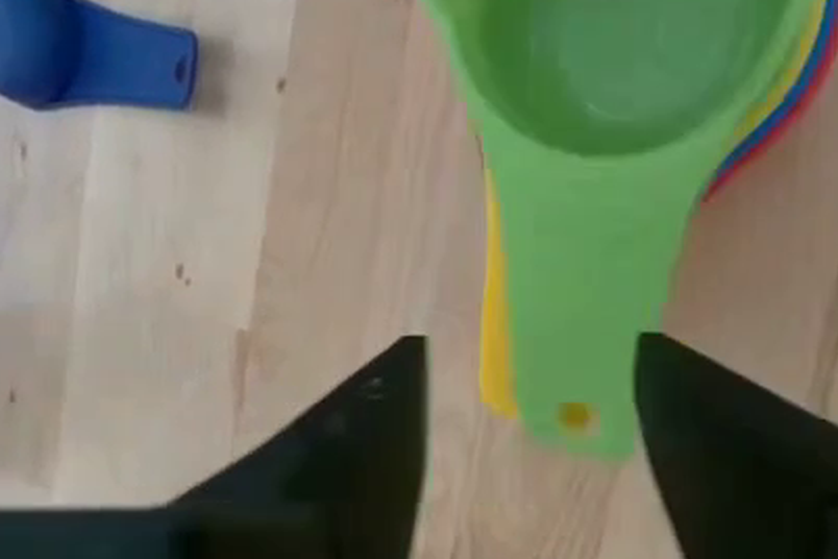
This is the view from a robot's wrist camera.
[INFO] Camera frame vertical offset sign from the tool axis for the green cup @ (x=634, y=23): up
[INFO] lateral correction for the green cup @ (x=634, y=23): right
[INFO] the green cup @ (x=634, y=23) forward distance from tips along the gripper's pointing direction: 6 centimetres
